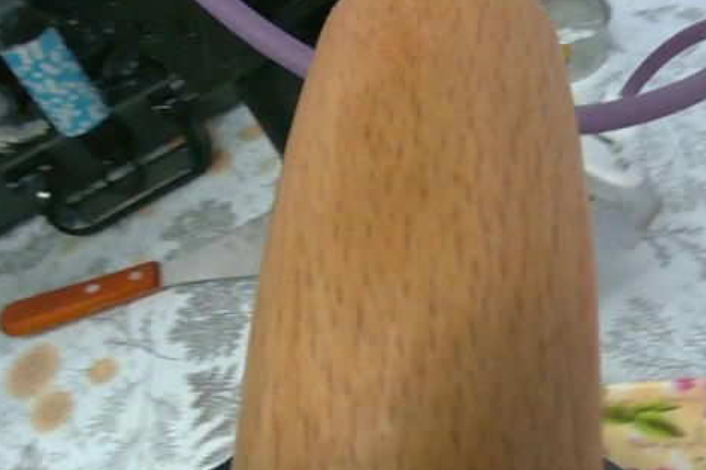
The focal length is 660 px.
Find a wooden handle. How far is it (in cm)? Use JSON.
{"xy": [67, 304], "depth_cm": 44.7}
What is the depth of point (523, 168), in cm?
6.3
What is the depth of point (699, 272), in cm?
38.0
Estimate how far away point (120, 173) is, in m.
0.507
